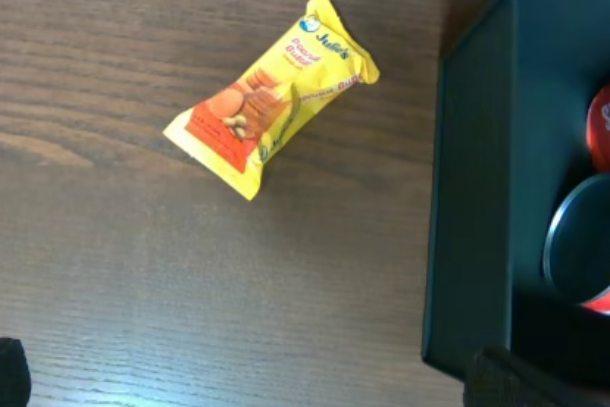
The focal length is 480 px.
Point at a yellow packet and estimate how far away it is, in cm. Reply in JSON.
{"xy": [231, 131], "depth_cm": 26.3}
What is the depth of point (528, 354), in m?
0.261
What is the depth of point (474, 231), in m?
0.224
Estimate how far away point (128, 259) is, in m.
0.276
